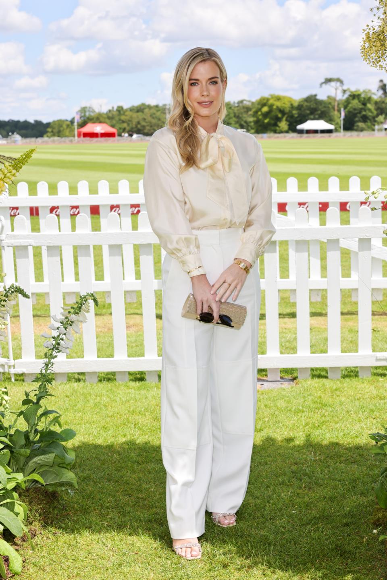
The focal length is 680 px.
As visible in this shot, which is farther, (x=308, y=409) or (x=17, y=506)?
(x=308, y=409)

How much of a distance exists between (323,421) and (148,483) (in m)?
1.37

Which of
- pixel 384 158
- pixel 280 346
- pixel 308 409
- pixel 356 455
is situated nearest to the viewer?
pixel 356 455

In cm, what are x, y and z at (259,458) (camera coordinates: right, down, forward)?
(39, 99, 397)

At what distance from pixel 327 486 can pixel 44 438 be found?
151 cm

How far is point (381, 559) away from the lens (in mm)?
2938

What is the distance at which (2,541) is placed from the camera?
2799 millimetres

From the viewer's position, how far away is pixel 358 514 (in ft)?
10.8

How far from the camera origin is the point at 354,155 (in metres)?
50.2

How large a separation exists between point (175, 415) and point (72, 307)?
741 millimetres

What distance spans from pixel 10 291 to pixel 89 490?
122cm

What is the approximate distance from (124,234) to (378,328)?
307 cm

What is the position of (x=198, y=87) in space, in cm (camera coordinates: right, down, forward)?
(2, -86, 287)

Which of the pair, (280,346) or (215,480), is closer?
(215,480)

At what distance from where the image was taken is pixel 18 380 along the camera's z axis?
5.51 metres

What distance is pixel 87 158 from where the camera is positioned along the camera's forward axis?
163 feet

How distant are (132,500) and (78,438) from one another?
0.89 m

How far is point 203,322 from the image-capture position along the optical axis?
2.97 meters

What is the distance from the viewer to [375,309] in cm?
765

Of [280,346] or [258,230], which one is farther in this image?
[280,346]

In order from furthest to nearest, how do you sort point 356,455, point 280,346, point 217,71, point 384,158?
point 384,158
point 280,346
point 356,455
point 217,71

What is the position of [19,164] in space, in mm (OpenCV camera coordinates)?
(-576, -416, 2242)

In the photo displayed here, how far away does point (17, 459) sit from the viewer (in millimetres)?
3268
